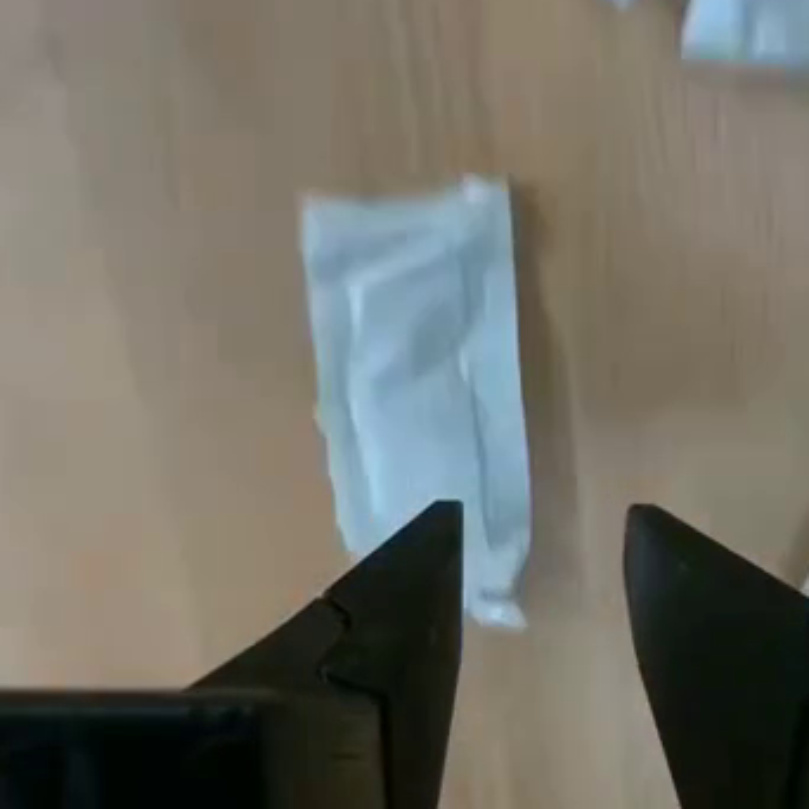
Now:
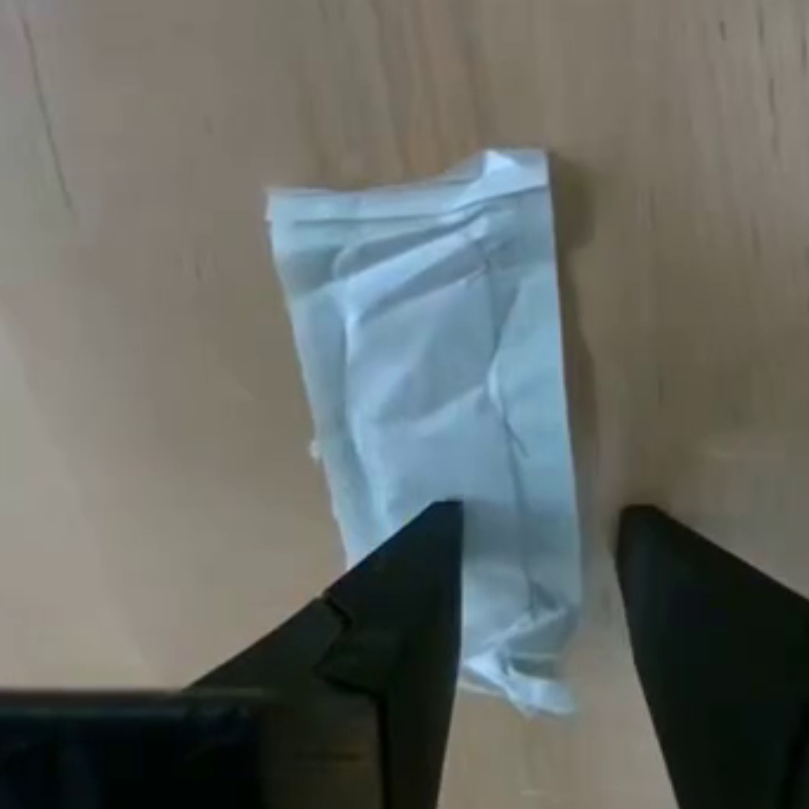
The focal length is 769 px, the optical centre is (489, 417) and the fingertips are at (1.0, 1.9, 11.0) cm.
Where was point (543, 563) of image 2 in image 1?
[500, 507]
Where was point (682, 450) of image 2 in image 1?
[625, 422]
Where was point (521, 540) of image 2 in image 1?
[482, 489]
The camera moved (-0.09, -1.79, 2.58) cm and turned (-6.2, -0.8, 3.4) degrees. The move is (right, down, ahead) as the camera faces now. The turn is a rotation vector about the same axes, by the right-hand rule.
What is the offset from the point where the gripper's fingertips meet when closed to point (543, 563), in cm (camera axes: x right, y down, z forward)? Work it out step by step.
Same point in image 1: (500, 507)
Lens distortion: small
With the camera's turn undone = (500, 507) rotated by (6.2, 0.8, -3.4) degrees = (513, 422)
Shift in y = 422 − 563 = -141 px
Pixels from centre = 422 − 417 = 5 px
Depth = (focal length × move down − pixels from centre × move ahead) ÷ shift = (769 × (-1.79) − 5 × 2.58) ÷ (-141) = (-1376.51 − 12.9) ÷ (-141) = -1389.41 ÷ (-141) = 9.9 cm
Right of the camera = (x − centre x) × depth ÷ focal length = (543 − 489) × 9.9 ÷ 769 = 0.7 cm
Down from the camera = (y − centre y) × depth ÷ focal length = (563 − 417) × 9.9 ÷ 769 = 1.9 cm
Offset = (right, down, depth) − fingertips = (0.7, 1.9, 9.9) − (1.0, 1.9, 11.0) = (-0.3, 0.0, -1.1) cm
Between the fingers? yes
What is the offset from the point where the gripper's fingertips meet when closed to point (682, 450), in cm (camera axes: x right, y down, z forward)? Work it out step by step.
Same point in image 1: (625, 422)
Lens distortion: small
With the camera's turn undone = (625, 422) rotated by (6.2, 0.8, -3.4) degrees = (634, 330)
Shift in y = 330 − 450 = -120 px
Pixels from centre = 330 − 417 = -87 px
Depth = (focal length × move down − pixels from centre × move ahead) ÷ shift = (769 × (-1.79) − (-87) × 2.58) ÷ (-120) = (-1376.51 − (-224.46)) ÷ (-120) = -1152.05 ÷ (-120) = 9.6 cm
Right of the camera = (x − centre x) × depth ÷ focal length = (682 − 489) × 9.6 ÷ 769 = 2.4 cm
Down from the camera = (y − centre y) × depth ÷ focal length = (450 − 417) × 9.6 ÷ 769 = 0.4 cm
Offset = (right, down, depth) − fingertips = (2.4, 0.4, 9.6) − (1.0, 1.9, 11.0) = (1.4, -1.5, -1.4) cm
Between the fingers? no
